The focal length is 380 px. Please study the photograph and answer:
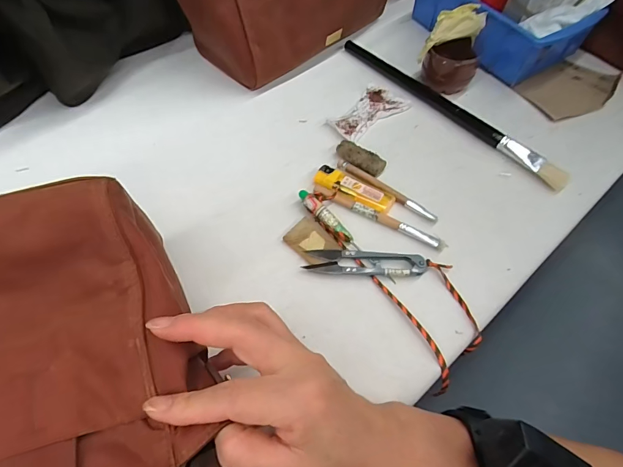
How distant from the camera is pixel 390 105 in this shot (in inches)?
16.94

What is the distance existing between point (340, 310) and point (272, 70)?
0.936ft

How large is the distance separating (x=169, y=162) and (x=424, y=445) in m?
0.34

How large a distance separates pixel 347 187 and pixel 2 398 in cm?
28.6

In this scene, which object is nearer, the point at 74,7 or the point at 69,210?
the point at 69,210

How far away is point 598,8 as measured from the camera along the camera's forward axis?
1.457 feet

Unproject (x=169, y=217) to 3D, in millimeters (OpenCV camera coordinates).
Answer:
(-130, -14, 345)

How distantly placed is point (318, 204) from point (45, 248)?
0.21 m

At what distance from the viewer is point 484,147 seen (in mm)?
405

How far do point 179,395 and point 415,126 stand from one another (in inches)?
13.98

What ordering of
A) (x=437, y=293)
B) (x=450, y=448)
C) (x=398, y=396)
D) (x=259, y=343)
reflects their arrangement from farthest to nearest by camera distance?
(x=437, y=293) > (x=398, y=396) > (x=450, y=448) > (x=259, y=343)

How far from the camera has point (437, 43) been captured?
0.41m

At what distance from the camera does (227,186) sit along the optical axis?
1.236 feet

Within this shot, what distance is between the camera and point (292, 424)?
0.19m

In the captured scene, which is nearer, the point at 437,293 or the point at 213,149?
the point at 437,293

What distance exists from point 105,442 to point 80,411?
0.02 metres

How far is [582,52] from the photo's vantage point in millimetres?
491

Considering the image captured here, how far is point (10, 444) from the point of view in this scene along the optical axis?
18.8 centimetres

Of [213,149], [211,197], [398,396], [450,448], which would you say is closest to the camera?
[450,448]

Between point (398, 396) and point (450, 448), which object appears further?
point (398, 396)

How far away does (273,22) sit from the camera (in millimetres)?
407

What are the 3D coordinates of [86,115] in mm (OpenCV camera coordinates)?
(-245, -128, 411)

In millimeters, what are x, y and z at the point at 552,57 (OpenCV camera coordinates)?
(297, -217, 464)
